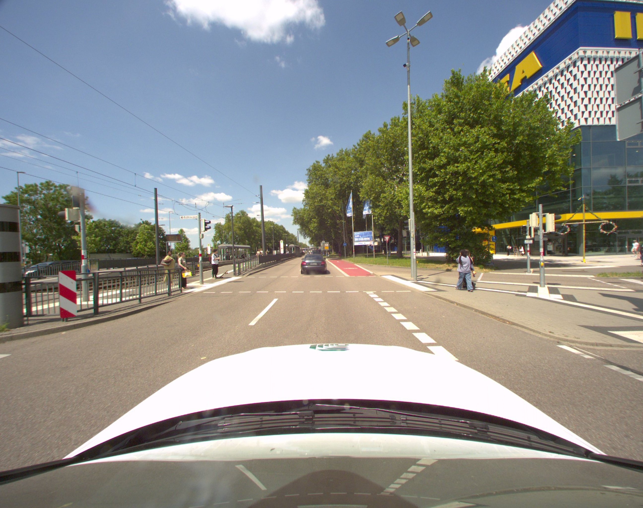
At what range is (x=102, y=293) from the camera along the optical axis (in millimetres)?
5907

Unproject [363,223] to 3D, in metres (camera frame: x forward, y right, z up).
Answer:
(50.80, 7.88, 5.97)

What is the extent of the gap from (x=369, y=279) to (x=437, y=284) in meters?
3.55

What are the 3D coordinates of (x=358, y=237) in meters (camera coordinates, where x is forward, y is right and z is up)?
(38.78, 5.27, 2.40)

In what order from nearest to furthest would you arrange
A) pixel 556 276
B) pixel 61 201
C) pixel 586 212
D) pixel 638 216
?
1. pixel 556 276
2. pixel 586 212
3. pixel 638 216
4. pixel 61 201

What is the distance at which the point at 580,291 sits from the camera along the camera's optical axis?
349 inches

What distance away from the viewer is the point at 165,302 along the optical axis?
7340mm

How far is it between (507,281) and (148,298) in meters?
15.3

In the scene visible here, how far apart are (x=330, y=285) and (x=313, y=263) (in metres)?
5.35

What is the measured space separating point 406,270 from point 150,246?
53.5 metres

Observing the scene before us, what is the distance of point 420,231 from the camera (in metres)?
23.4

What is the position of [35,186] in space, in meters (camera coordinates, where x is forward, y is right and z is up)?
(43.57, -52.53, 11.81)

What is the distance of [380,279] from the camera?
1319cm

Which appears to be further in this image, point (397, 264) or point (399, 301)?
point (397, 264)

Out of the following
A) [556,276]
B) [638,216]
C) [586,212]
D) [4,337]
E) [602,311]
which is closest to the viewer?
[4,337]

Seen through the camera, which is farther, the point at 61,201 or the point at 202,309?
the point at 61,201

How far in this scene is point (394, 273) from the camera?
16104 mm

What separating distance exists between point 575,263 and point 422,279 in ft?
66.9

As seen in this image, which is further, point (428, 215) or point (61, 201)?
point (61, 201)

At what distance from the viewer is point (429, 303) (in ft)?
22.9

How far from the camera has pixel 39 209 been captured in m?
44.7

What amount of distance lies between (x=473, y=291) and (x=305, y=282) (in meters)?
7.30

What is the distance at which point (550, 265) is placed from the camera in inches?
856
